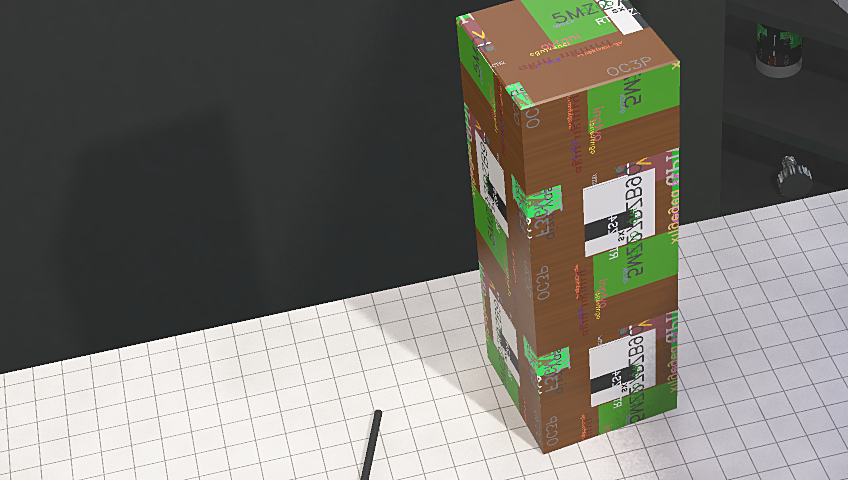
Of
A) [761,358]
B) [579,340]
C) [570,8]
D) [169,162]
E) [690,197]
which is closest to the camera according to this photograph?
[570,8]

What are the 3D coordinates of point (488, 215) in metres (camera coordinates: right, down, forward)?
(0.028, -0.011, 0.795)

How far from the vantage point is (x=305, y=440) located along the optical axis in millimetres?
853

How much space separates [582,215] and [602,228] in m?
0.014

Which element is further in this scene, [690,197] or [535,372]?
[690,197]

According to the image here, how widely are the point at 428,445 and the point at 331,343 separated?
0.086 meters

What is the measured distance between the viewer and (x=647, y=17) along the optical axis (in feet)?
4.134

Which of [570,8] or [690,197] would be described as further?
[690,197]

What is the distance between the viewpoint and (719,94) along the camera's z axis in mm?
1320

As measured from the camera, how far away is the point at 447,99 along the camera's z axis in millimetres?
1268

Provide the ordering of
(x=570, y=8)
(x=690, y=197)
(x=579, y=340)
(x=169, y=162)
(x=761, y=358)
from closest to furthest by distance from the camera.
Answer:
1. (x=570, y=8)
2. (x=579, y=340)
3. (x=761, y=358)
4. (x=169, y=162)
5. (x=690, y=197)

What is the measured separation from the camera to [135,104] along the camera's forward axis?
1213 mm

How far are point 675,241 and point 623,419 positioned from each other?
10.5cm

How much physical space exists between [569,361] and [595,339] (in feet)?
0.050

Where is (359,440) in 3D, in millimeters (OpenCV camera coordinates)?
(-30, 94, 850)

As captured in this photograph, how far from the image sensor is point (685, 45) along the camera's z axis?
4.211 feet

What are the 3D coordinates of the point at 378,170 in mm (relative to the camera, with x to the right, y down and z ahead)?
(-33, -50, 1296)

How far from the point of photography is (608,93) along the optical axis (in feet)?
2.324

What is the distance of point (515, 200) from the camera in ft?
2.442

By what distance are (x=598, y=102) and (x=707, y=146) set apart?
2.157 feet

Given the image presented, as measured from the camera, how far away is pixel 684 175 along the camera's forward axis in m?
1.365

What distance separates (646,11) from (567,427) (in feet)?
1.649

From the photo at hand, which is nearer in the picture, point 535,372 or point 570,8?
point 570,8
